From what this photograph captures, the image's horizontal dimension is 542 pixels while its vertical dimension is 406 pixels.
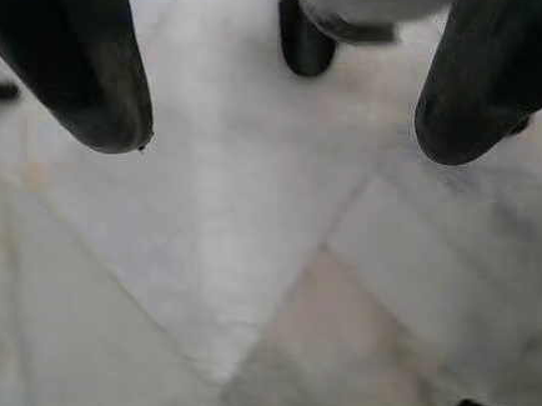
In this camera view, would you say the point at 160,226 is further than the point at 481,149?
Yes

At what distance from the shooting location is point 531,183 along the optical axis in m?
0.64

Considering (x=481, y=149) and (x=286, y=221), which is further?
(x=286, y=221)

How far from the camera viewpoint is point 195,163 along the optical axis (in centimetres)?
61.4

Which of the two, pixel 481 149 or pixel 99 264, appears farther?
pixel 99 264

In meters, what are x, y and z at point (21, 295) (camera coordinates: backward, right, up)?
(-0.603, -0.299, -0.111)

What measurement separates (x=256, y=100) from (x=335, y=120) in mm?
101

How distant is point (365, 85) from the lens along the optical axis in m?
0.62

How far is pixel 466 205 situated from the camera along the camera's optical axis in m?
0.64

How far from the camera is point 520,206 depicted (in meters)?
0.64

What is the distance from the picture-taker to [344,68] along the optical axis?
623mm

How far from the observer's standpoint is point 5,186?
59.8 centimetres

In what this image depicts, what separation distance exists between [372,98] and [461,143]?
0.55m

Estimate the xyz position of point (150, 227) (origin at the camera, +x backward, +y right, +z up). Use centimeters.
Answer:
(-61.2, -14.7, -3.1)

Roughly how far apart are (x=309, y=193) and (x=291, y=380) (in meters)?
0.23

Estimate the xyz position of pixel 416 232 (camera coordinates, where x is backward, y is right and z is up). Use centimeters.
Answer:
(-63.2, 18.4, -3.8)

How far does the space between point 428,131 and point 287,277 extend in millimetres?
534

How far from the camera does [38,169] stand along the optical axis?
60.1cm

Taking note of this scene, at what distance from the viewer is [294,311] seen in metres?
0.63

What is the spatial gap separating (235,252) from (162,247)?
88mm

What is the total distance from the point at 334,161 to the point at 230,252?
171 millimetres
